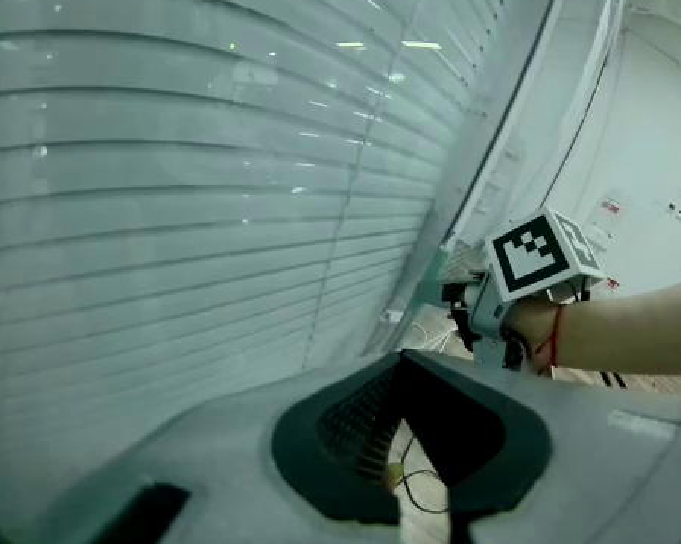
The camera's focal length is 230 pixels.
[request] What is the distance between the camera and pixel (271, 43)? [cm] Return JSON.
[reply] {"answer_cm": 8.3}
[request] If you stretched a string from pixel (239, 49) straight to pixel (321, 60), how long would it be? [cm] Return JSON.
[reply] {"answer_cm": 4.6}
[request] please estimate depth for pixel (532, 245)
[cm] Return JSON.
[reply] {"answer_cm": 13.9}
[request] Which is nearer to us in this shot, pixel (535, 233) or pixel (198, 333)? Return JSON.
[reply] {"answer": "pixel (535, 233)"}
[request] Which has more distance from the camera: pixel (239, 49) or pixel (321, 60)? Return JSON.
[reply] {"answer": "pixel (321, 60)"}
[request] Tell me the distance between pixel (271, 43) and pixel (198, 333). [cm] Return JSON.
[reply] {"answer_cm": 19.9}
